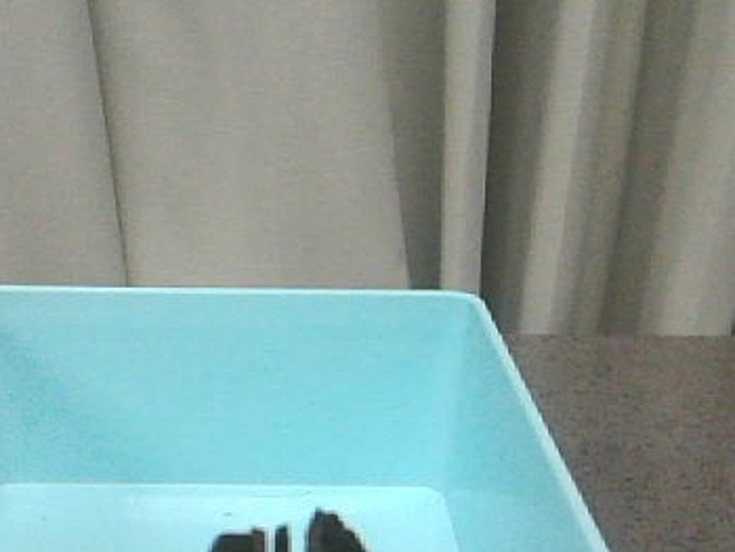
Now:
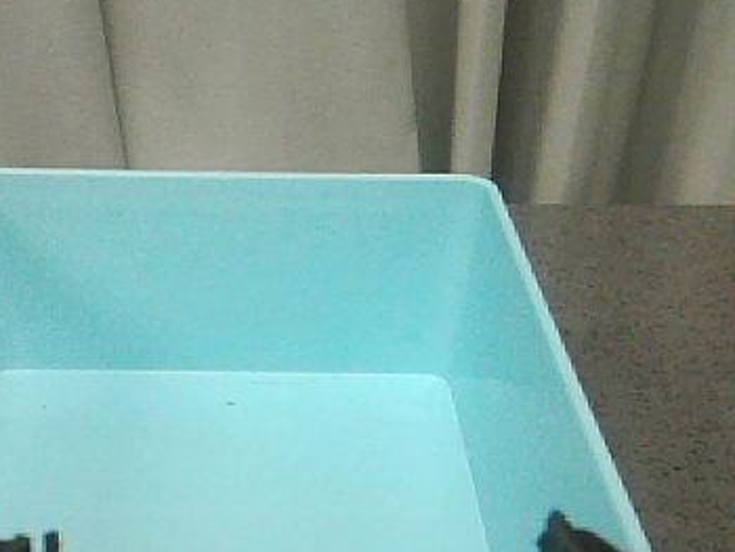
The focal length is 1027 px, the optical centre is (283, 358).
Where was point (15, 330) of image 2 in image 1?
[19, 443]
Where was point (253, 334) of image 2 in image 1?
[251, 447]
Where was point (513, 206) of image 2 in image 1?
[502, 331]
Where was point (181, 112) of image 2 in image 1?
[183, 247]
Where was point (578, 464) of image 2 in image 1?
[570, 542]
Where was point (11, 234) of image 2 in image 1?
[20, 348]
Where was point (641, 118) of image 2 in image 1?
[620, 255]
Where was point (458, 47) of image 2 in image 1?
[444, 188]
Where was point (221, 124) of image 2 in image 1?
[221, 259]
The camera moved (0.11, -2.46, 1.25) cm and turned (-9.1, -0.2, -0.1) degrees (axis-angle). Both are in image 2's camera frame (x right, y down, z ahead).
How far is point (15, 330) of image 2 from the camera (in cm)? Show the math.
In image 1: (19, 443)
Lens distortion: small
Corrected for the turn = (19, 443) rotated by (9.1, 0.2, 0.1) degrees = (23, 279)
Parallax in y = 279 − 330 = -51 px
Pixels from centre = 279 − 358 = -79 px
Depth = (focal length × move down − pixels from centre × move ahead) ÷ parallax = (1027 × (-2.46) − (-79) × 1.25) ÷ (-51) = (-2526.42 − (-98.75)) ÷ (-51) = -2427.67 ÷ (-51) = 47.6 cm
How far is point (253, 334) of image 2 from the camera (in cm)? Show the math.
In image 1: (251, 447)
Lens distortion: small
Corrected for the turn = (251, 447) rotated by (9.1, 0.2, 0.1) degrees = (255, 283)
Parallax in y = 283 − 334 = -51 px
Pixels from centre = 283 − 358 = -75 px
Depth = (focal length × move down − pixels from centre × move ahead) ÷ parallax = (1027 × (-2.46) − (-75) × 1.25) ÷ (-51) = (-2526.42 − (-93.75)) ÷ (-51) = -2432.67 ÷ (-51) = 47.7 cm
